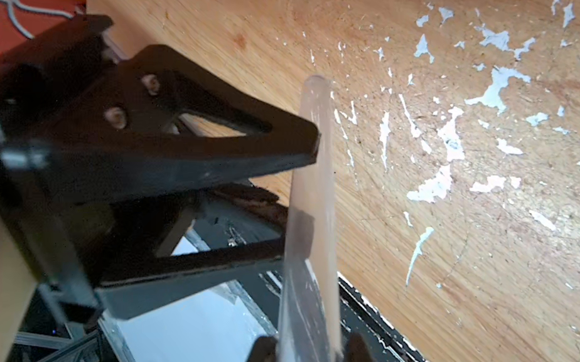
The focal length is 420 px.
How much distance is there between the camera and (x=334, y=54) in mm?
305

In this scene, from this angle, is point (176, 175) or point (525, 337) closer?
point (176, 175)

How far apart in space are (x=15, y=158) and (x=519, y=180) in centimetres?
23.5

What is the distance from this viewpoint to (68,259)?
0.494ft

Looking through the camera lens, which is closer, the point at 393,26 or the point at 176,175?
the point at 176,175

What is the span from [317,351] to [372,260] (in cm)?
24.5

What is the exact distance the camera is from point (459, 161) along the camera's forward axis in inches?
10.13

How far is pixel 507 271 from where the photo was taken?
25.6cm

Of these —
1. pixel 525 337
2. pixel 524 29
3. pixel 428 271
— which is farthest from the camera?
pixel 428 271

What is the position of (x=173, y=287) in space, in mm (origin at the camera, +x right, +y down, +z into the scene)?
(-43, 35, 166)

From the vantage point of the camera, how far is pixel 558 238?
0.23 m

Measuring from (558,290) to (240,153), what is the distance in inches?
8.00

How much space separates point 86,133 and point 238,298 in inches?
14.98

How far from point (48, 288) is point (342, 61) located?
22.0cm

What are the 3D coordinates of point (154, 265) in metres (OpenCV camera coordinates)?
(-0.050, 0.028, 0.165)

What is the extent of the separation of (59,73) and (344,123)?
0.692ft

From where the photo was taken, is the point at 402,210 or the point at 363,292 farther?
the point at 363,292

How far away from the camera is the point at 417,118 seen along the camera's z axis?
0.27 m

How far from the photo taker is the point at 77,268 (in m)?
0.15

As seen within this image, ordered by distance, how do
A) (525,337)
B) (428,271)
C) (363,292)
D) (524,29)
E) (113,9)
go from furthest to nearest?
(113,9) > (363,292) > (428,271) > (525,337) > (524,29)

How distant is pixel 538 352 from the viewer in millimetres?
257

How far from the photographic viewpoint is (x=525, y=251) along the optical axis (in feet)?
0.80

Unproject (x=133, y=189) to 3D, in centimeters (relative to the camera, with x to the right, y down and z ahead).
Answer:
(-4.9, 0.1, 13.7)
